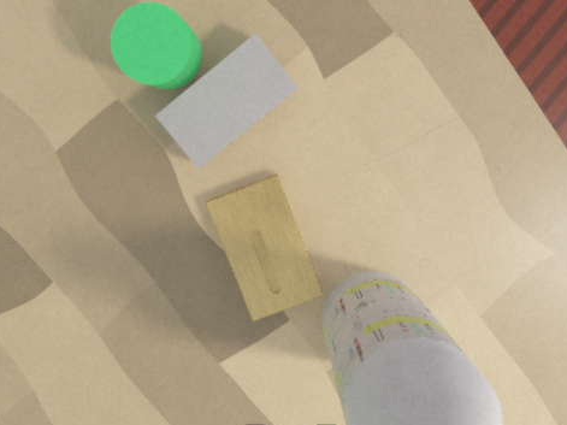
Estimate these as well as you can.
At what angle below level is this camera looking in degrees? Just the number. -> 81
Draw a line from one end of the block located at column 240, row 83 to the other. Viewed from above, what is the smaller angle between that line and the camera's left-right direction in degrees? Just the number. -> 38
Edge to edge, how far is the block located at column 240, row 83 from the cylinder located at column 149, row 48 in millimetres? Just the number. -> 6
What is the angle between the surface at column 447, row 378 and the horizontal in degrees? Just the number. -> 64
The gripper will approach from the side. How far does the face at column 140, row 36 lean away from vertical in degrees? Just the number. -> 90
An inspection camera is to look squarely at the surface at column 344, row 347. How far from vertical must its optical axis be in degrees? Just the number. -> 90
